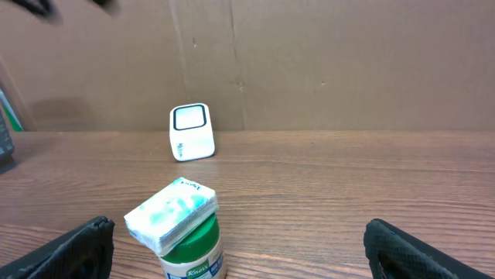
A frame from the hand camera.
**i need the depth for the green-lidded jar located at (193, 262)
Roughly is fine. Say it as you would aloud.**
Twenty-three centimetres.

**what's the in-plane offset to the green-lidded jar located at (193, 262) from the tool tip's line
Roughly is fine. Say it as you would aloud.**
Left by five centimetres; down by thirteen centimetres.

